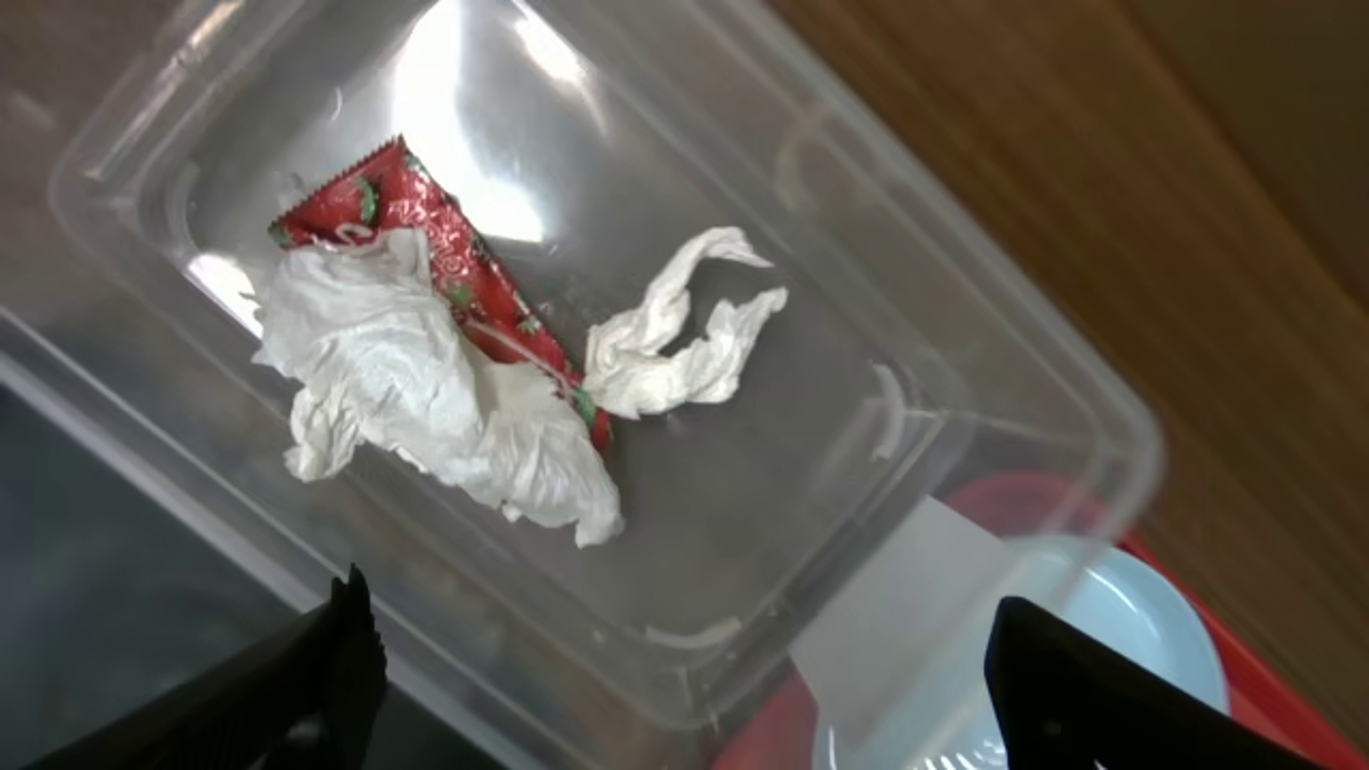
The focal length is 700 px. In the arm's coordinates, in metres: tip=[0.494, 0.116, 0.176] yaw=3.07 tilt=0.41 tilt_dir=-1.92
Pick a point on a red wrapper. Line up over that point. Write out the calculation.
Red wrapper: at (381, 195)
Where the gripper would land: (628, 442)
Offset right in the image ≈ -0.087 m
Offset up in the image ≈ 0.089 m
Image right, in the arm's axes = (cos(yaw), sin(yaw)) = (cos(3.07), sin(3.07)) = (-0.997, 0.072)
Image up, in the arm's axes = (-sin(yaw), cos(yaw)) = (-0.072, -0.997)
Move = offset right * image right + offset up * image up = -0.087 * (-0.997, 0.072) + 0.089 * (-0.072, -0.997) = (0.080, -0.095) m
New position = tip + move = (0.494, 0.116) + (0.080, -0.095) = (0.574, 0.021) m
Length of the move = sqrt(0.080^2 + (-0.095)^2) = 0.124 m
Lined up already (within 0.02 m)? 0.124 >= 0.02, so no
